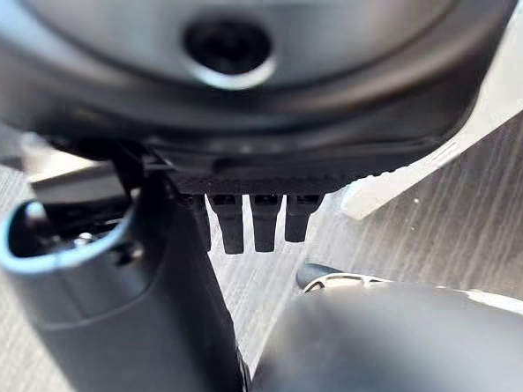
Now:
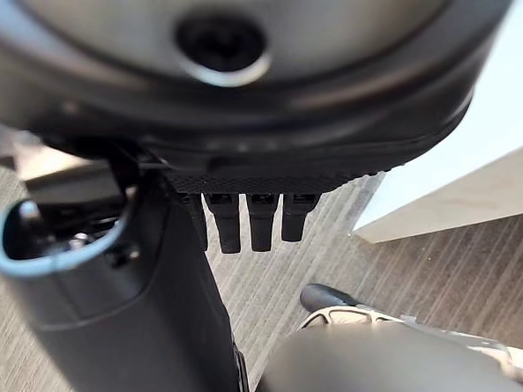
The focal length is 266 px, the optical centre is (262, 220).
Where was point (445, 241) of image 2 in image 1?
[425, 211]
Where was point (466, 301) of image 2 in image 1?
[451, 265]
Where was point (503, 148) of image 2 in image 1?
hidden
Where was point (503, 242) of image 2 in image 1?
[476, 206]
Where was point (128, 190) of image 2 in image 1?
on the gripper
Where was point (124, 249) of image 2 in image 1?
on the gripper
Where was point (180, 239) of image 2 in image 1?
on the gripper
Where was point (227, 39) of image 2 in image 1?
on the gripper
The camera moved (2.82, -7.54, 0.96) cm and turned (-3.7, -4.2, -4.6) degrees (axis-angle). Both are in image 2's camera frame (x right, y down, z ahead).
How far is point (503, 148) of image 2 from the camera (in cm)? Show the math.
Match in image 1: hidden, so can't triangulate
Depth: about 19.6 cm
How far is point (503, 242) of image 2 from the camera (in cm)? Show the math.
Match in image 1: (476, 206)
Lens distortion: small
Corrected for the turn = (476, 206) rotated by (3.7, 4.2, 4.6) degrees = (512, 206)
Disparity in y = 206 - 242 = -36 px
Pixels from centre = 206 - 220 = -14 px
Depth = (focal length * move down - pixels from centre * move ahead) / disparity = (266 * (-7.54) - (-14) * 0.96) / (-36) = (-2005.64 - (-13.44)) / (-36) = -1992.2 / (-36) = 55.3 cm
